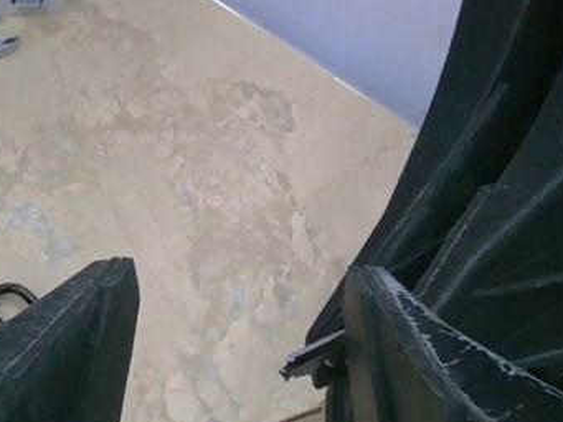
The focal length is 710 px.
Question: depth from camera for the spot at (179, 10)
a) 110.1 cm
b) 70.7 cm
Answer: b

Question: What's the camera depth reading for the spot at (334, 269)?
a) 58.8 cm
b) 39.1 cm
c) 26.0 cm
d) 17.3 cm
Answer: a

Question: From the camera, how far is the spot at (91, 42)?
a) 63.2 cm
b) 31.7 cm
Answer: a

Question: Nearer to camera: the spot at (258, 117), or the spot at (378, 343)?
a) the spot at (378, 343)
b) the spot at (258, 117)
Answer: a

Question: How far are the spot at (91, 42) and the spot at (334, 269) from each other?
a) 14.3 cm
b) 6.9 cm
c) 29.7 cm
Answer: c

